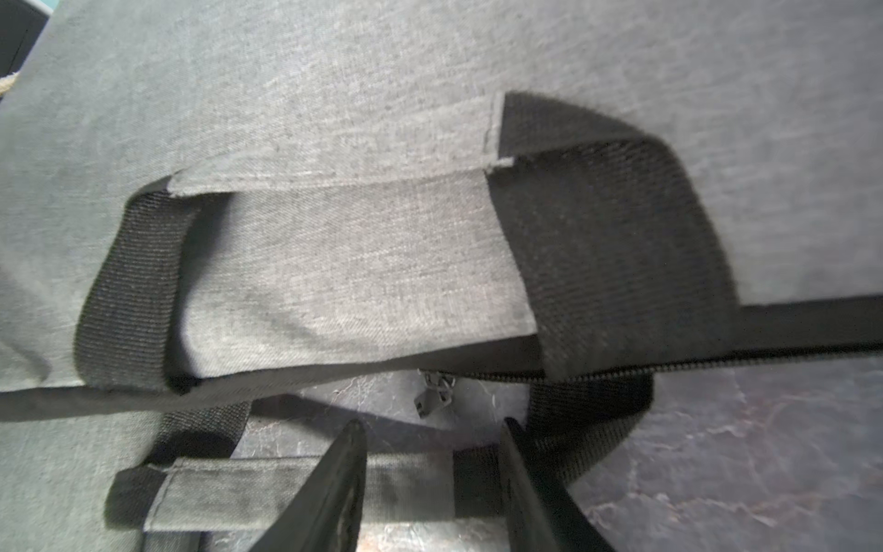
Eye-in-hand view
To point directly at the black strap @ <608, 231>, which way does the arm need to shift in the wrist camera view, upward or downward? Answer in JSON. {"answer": "up"}
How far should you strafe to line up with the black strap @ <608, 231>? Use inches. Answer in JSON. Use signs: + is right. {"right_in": 1.4}
